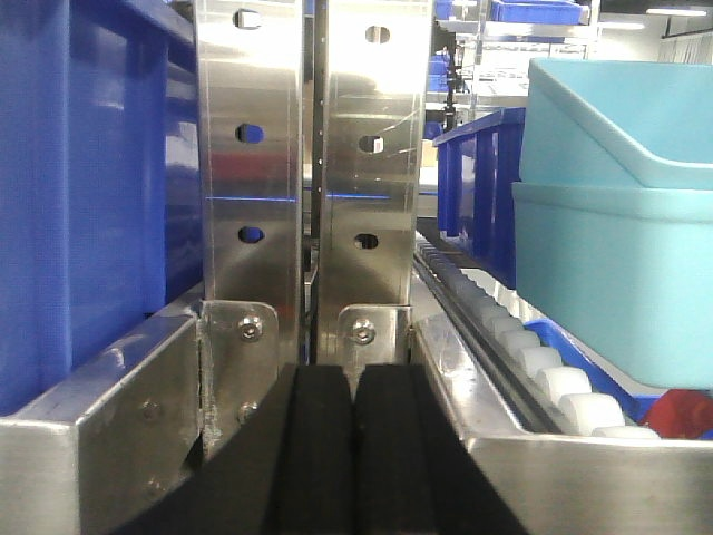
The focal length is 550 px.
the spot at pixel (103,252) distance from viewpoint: 24.4cm
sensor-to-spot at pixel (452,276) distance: 56.4cm
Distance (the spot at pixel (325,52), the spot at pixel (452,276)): 36.5cm
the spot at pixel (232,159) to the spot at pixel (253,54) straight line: 4.8cm
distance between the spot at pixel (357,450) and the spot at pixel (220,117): 19.3cm
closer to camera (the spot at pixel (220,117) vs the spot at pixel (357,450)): the spot at pixel (357,450)
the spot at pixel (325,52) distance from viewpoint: 24.1cm
